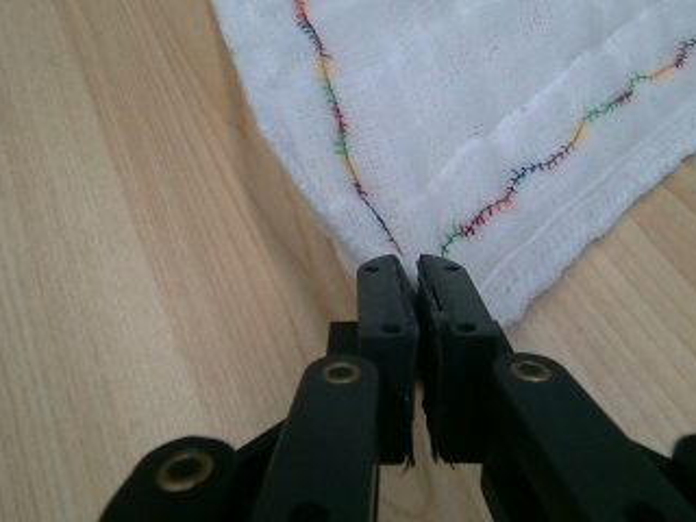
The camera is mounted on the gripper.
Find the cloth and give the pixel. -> <473, 98>
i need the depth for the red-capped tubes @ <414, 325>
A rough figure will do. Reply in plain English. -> I don't see any red-capped tubes in this image.
